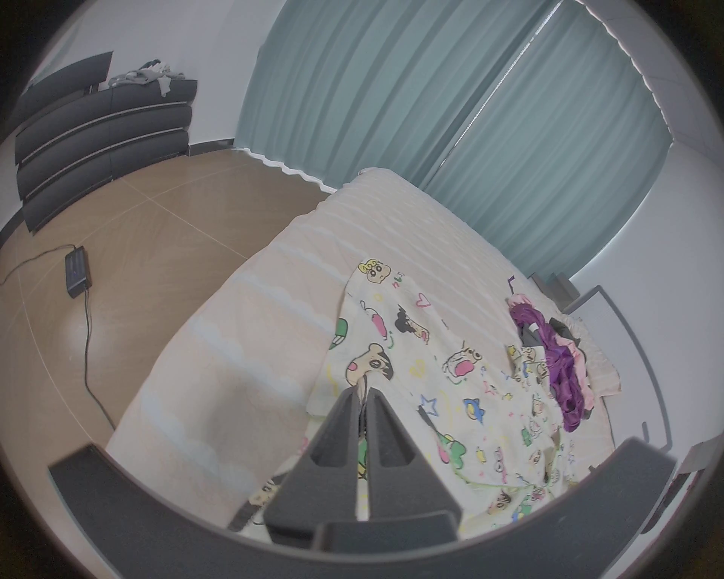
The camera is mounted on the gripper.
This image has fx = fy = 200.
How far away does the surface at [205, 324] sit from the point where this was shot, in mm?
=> I'd estimate 147mm.
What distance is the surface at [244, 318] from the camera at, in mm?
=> 166mm.
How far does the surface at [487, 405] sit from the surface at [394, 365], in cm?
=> Approximately 15.7cm.
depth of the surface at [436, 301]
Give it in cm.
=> About 32.7cm.
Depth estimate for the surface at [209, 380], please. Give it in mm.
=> The depth is 118mm.
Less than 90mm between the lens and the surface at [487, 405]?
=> No.
